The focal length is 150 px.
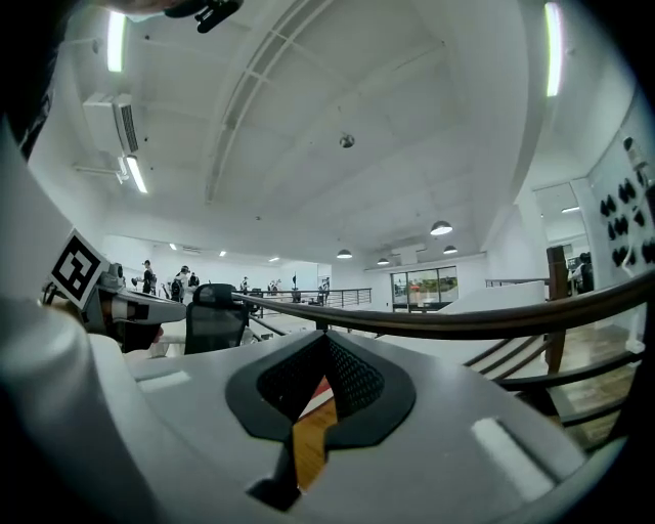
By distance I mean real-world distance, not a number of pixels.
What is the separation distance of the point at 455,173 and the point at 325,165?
9.745 feet

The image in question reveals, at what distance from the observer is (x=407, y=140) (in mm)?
2185

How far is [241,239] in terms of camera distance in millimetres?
3991

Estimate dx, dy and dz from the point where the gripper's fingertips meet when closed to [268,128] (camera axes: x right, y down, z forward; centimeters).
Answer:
(-98.2, -213.0, 186.4)

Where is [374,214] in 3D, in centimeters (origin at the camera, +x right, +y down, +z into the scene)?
(138.6, -130.8, 459.8)

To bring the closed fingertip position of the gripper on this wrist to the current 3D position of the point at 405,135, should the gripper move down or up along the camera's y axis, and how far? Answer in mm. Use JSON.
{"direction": "up", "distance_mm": 2151}

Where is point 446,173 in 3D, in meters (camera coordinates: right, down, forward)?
(2.652, -1.878, 2.732)

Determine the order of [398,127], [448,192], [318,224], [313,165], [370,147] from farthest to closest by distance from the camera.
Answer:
1. [318,224]
2. [448,192]
3. [313,165]
4. [370,147]
5. [398,127]

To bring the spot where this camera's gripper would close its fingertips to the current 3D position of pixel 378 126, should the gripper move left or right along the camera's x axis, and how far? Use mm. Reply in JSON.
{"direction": "right", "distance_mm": 800}

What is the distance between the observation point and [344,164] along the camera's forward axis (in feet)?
9.330

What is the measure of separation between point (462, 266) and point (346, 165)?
558.0cm

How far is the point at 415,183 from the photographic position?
10.507 ft

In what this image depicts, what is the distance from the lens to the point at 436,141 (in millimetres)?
2077

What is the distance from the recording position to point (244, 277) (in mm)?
4750

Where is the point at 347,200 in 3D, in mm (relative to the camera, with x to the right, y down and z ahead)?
(481, -1516, 3982)

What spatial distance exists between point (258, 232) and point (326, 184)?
2437mm

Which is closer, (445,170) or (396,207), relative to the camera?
(445,170)

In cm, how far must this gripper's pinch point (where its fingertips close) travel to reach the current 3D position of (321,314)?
67.1

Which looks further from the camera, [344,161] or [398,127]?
[344,161]

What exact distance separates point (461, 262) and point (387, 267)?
9.684 feet

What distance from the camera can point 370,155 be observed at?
8.506 feet

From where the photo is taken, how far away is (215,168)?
2.411 metres

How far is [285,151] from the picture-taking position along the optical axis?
8.190 ft

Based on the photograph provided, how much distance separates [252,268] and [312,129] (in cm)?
437.7

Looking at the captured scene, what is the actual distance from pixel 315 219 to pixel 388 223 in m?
2.497

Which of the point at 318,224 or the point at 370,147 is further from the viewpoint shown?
the point at 318,224

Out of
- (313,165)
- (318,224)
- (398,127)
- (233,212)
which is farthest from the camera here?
(318,224)
